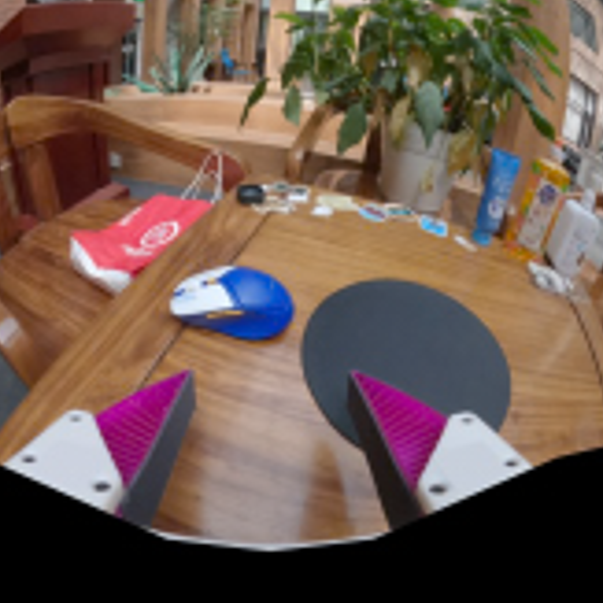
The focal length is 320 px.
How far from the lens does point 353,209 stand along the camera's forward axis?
49.7cm

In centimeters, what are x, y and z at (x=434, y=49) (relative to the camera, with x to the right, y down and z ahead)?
(39.8, -67.1, 63.3)

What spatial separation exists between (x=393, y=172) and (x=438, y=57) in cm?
39.0

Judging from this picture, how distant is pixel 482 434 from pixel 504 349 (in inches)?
10.38

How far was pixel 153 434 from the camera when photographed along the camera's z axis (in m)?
0.101

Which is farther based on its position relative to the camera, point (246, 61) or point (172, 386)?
point (246, 61)

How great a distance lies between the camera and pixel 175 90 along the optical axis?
2.200 metres

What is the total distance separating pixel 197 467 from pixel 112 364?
0.110 meters

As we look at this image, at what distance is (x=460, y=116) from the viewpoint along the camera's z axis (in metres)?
0.749

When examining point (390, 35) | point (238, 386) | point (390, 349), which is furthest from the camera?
point (390, 35)

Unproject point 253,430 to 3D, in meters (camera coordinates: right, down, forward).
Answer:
(-0.031, 0.092, 0.213)

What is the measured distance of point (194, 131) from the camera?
147.7 cm

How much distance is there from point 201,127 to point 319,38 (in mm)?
1020

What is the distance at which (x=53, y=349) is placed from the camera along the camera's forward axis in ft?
1.268

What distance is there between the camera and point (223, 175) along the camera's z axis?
2.210ft

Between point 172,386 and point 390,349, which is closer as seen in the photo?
point 172,386

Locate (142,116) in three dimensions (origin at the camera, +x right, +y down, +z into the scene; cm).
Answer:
(-115.6, -133.5, 187.9)

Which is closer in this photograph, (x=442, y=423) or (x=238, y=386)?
(x=442, y=423)

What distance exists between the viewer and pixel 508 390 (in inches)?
10.08

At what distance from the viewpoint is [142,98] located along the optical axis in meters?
1.822

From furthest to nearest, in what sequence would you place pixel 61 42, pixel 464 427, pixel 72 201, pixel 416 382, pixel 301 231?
pixel 72 201 → pixel 61 42 → pixel 301 231 → pixel 416 382 → pixel 464 427

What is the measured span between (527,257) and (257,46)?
25.498ft

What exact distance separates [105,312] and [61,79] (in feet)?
4.371
